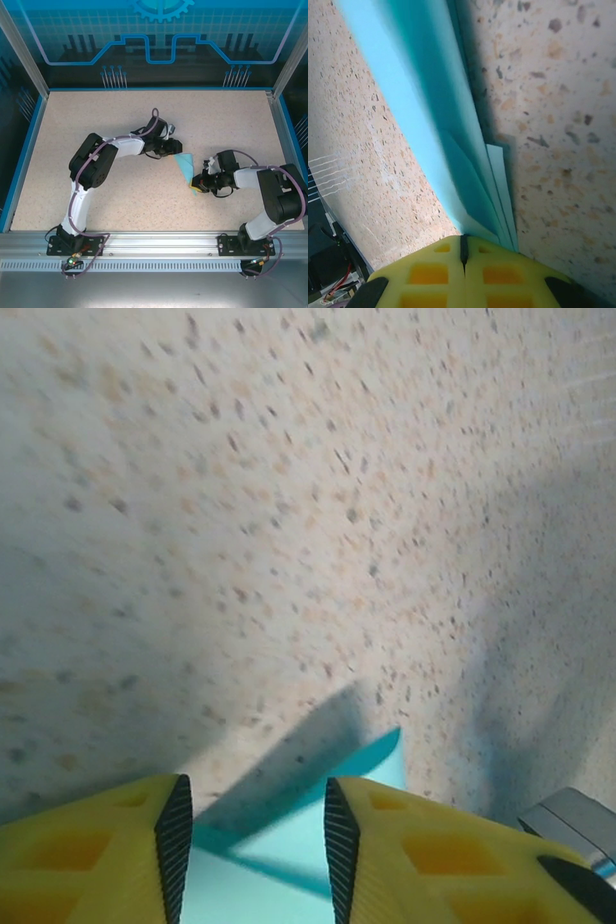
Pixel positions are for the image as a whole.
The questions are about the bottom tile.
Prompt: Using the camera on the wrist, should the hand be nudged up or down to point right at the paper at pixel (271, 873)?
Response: down

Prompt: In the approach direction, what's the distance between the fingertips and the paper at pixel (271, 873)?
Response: 0.9 cm

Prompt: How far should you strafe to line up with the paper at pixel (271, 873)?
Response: 0.3 cm right

